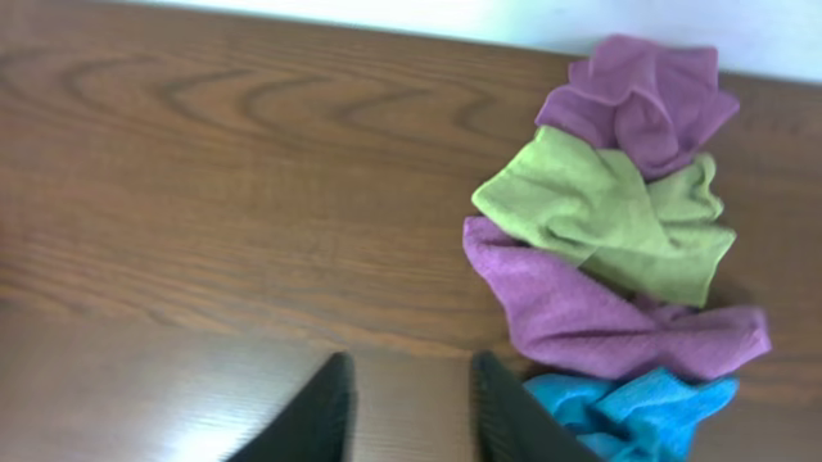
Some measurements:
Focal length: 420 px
What two moves in the plane at right angles to the fingers would put the TCP in line with the blue cloth at pixel <632, 419>? (in cm) Digits only. Positive means left and down. -20.0, +23.6
For alignment with the purple cloth at pixel <597, 335>, would you move the gripper left or right? right
Is the light green cloth at pixel <569, 199> on the left or right of the gripper as seen in the photo? right
Report the distance the blue cloth at pixel <632, 419> lies ahead of the fingertips along the gripper's heading. (in cm) Digits only. 19.5
Looking at this photo, what's the depth of the light green cloth at pixel <569, 199>? (in cm) Digits only. 41.1
